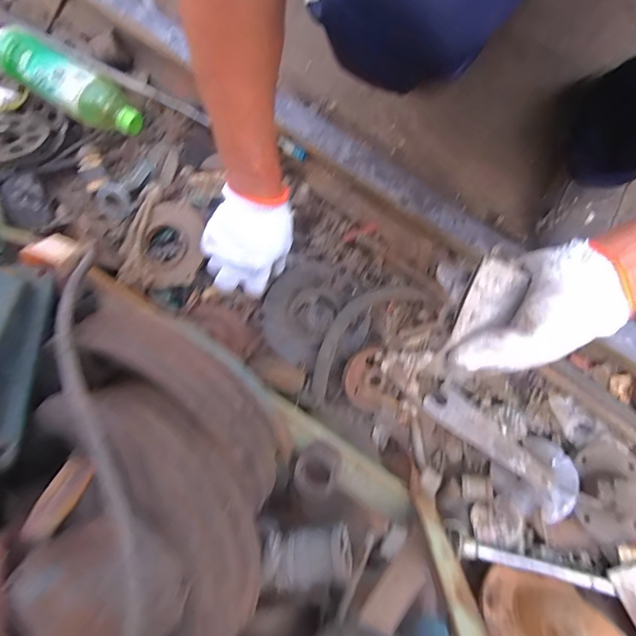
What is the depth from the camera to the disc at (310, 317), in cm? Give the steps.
Edge pixels: (310, 260), (310, 372)
Physical size across the line of sight: about 15.3 cm
Apparent size = 372 - 260 = 112 px
Focal length: about 410 px
Depth = focal length * physical size / apparent size = 410 * 15.3 / 112 = 56.0 cm
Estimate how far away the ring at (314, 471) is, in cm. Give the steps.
Edge pixels: (316, 440), (316, 502)
Physical size across the line of sight: about 5.7 cm
Apparent size = 502 - 440 = 62 px
Depth = focal length * physical size / apparent size = 410 * 5.7 / 62 = 37.7 cm
